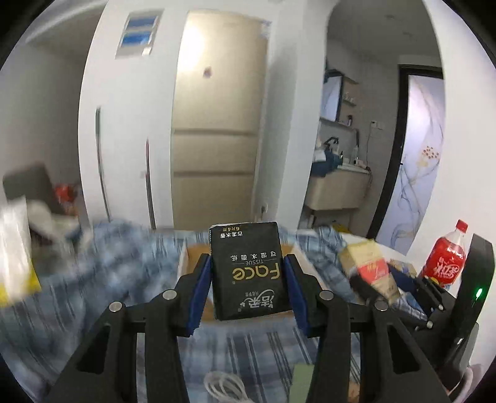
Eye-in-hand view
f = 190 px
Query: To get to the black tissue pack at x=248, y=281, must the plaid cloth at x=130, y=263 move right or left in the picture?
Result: right
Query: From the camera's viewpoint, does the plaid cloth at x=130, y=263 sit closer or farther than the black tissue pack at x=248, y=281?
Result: farther
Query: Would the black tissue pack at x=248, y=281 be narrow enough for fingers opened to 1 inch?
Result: No
